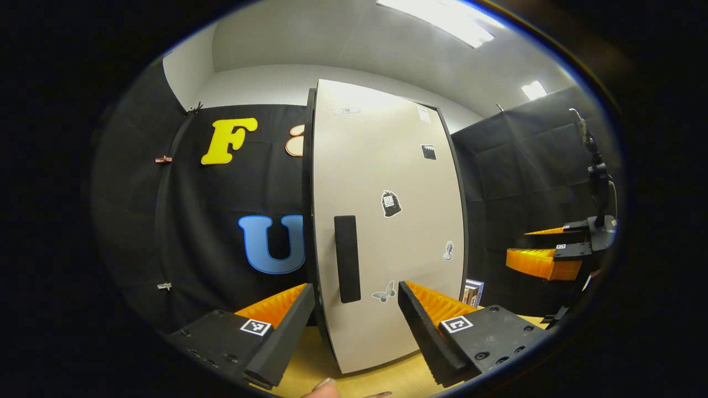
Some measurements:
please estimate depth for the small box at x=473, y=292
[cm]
Approximately 49.0 centimeters.
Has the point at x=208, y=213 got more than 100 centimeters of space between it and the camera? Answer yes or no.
No
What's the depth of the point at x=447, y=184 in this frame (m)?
0.390 meters or so.
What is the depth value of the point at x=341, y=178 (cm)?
Roughly 31.7 centimeters.
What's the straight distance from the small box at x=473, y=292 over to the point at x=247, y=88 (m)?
Straight line: 1.898 meters.
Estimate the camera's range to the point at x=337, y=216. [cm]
30.1 centimeters or so.
